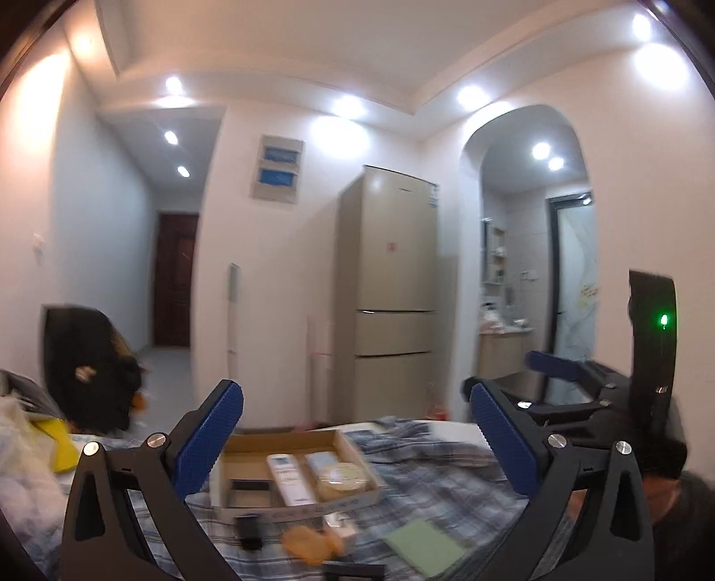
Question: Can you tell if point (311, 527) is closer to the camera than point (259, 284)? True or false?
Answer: True.

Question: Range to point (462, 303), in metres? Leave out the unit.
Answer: 1.84

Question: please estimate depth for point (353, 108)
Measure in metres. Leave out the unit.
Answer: 1.75

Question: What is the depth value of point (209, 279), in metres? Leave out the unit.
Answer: 1.57

